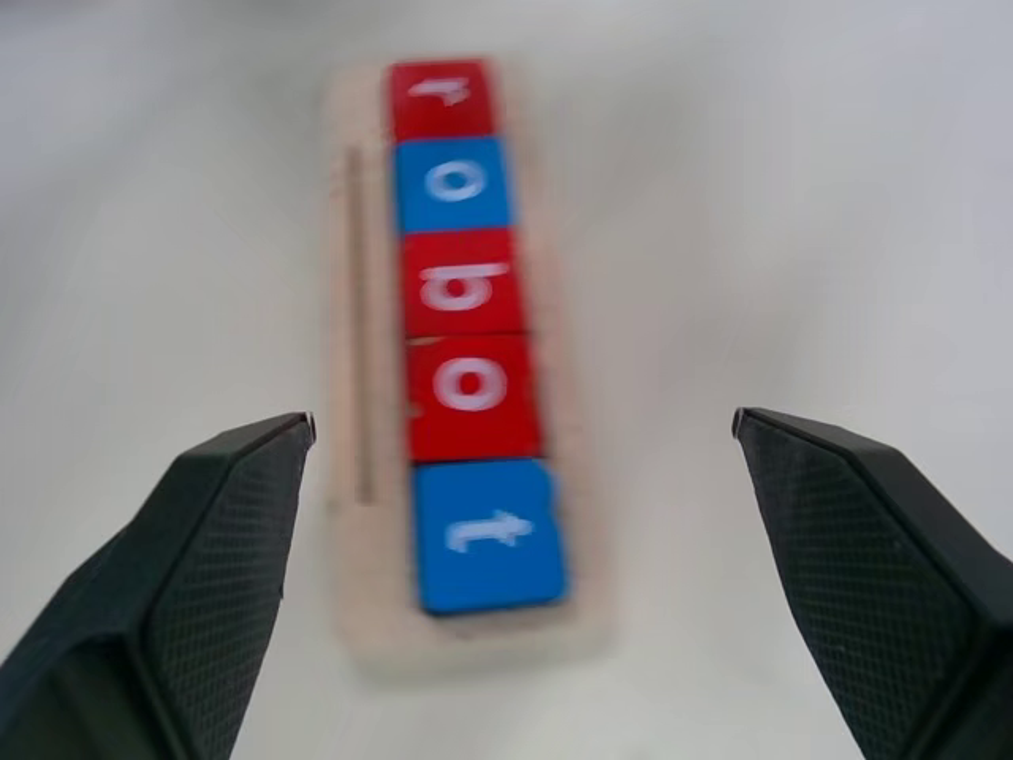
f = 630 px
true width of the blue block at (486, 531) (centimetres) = 3.0
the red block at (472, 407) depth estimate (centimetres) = 14.2
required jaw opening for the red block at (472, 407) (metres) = 0.029
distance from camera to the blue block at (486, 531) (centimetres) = 13.1
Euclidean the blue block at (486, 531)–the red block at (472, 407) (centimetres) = 2.8
